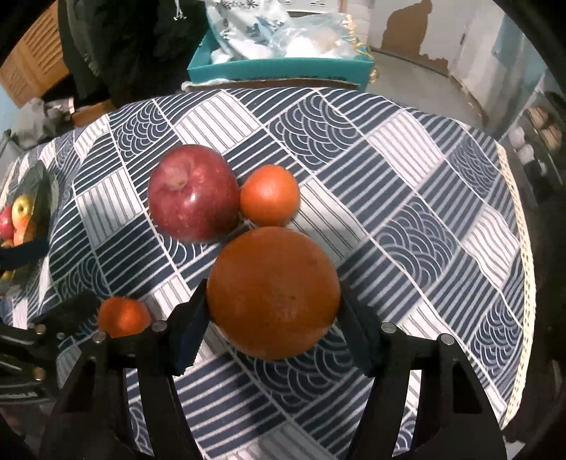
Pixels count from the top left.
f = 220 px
Looking through the camera, point <144, 342> is about 6.0 centimeters away.
The distance separating point <276, 99> and point <241, 183> is roughly 10.1 centimeters.
The 3D distance between point <144, 342> and point <209, 309> comes to 3.9 centimeters.
Point <421, 247> sits 16.0 centimeters from the camera.
As far as I can tell, point <277, 269> is 8.7 centimeters from the camera.
Along the camera's viewing axis, point <241, 183> is 19.2 centimeters out.
